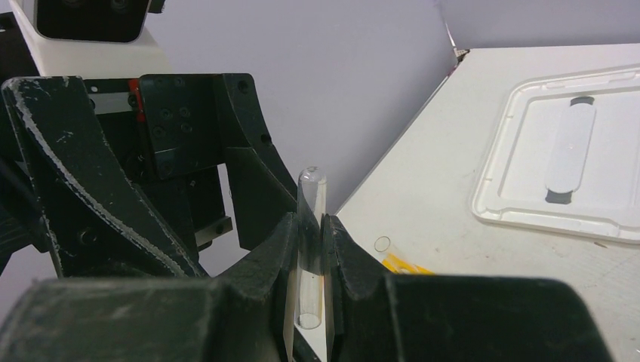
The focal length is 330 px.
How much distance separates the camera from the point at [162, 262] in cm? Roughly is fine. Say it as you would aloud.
Eleven centimetres.
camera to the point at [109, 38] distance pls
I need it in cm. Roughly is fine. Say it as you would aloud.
Fifteen centimetres.
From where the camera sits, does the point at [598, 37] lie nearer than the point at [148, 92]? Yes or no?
No.
